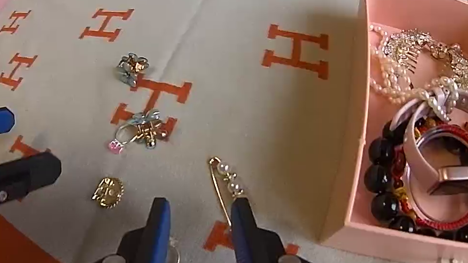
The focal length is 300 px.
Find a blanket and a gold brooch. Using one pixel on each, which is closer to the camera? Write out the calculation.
Blanket: pixel (223, 29), depth ≈ 21.9 cm
Gold brooch: pixel (107, 193), depth ≈ 16.9 cm
Comparison: 16.9 < 21.9
Answer: gold brooch
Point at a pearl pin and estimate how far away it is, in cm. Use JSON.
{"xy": [230, 182], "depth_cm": 15.8}
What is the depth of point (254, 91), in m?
0.18
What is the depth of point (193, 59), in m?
0.21
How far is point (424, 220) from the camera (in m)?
0.11
